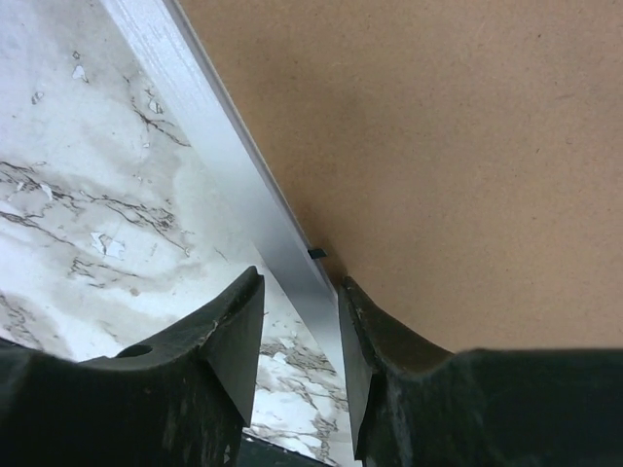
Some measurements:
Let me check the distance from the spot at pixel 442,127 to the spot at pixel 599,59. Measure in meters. I get 0.046 m.
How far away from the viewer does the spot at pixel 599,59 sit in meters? It's roughly 0.108 m from the lens.
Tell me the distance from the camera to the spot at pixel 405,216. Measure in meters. Close to 0.141 m.
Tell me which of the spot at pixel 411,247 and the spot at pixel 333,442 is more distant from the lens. The spot at pixel 333,442.
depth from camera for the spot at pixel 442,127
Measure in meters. Close to 0.121 m.
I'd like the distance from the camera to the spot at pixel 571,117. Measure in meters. Maybe 0.117 m.
